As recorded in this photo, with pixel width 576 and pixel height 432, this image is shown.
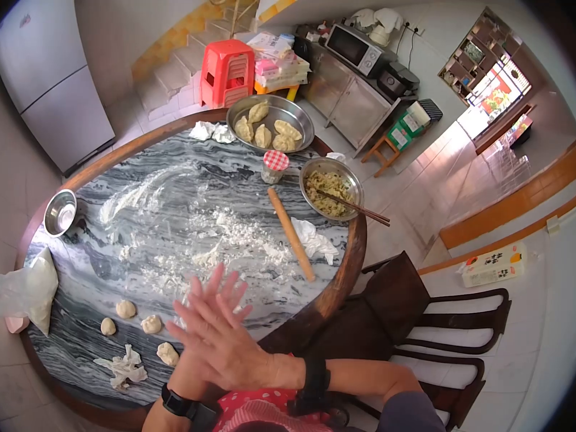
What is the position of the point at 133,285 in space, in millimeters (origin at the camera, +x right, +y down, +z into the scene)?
(-388, 173, 438)

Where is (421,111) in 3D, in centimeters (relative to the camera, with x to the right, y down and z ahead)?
(96.6, -74.9, 124.3)

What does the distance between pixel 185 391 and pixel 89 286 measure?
44.1cm

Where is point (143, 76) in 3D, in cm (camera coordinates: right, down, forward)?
(-149.0, -152.5, 163.0)

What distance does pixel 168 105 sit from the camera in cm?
165.3

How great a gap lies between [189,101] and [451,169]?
12.752ft

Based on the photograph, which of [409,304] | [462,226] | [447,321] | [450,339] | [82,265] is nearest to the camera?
[82,265]

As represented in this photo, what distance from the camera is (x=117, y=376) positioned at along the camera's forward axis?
0.990 feet

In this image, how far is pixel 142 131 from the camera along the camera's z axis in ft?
5.224

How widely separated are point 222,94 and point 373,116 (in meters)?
1.206

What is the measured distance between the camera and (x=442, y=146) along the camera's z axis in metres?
2.886

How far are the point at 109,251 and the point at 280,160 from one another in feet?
1.775

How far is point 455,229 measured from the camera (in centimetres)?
164.0

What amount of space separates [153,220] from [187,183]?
5.86 inches

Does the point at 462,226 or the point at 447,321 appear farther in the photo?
the point at 462,226

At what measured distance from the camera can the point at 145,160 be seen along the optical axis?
579 mm

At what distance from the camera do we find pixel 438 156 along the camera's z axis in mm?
2797

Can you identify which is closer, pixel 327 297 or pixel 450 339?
pixel 327 297

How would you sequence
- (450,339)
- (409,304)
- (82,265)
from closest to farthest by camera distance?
1. (82,265)
2. (450,339)
3. (409,304)

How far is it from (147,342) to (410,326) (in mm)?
1244

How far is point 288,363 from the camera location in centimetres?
26.4

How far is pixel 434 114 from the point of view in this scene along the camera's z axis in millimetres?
1272

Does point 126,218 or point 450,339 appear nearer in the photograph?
point 126,218
